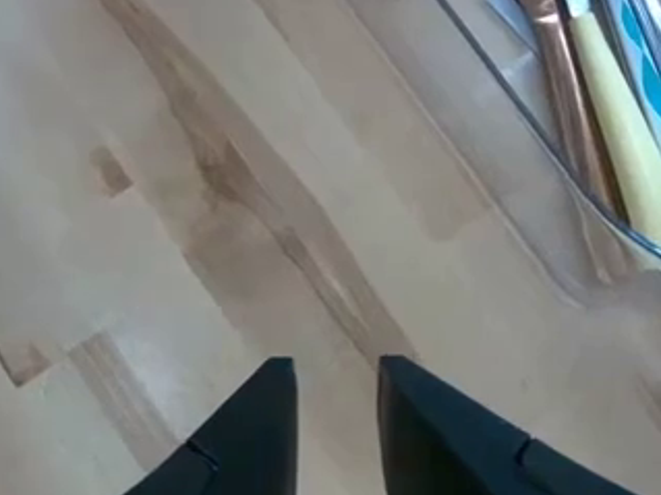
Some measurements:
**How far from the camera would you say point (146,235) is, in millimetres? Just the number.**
279

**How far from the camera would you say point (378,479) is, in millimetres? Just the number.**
270

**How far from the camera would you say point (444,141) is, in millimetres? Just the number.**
293

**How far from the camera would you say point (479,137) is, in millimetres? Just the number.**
294

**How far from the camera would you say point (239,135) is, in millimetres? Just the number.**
288

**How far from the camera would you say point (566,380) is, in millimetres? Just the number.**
281

